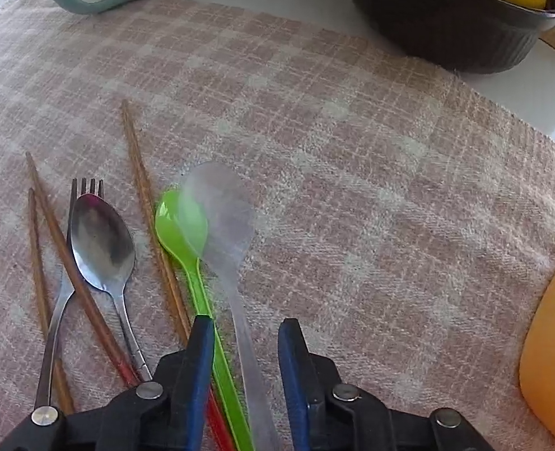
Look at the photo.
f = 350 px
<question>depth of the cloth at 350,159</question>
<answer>17.5 centimetres</answer>
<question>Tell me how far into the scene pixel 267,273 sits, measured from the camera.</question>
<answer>15.6 centimetres</answer>
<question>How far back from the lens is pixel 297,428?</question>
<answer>7.4 centimetres</answer>
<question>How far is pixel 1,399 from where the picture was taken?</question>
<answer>13.2 centimetres</answer>
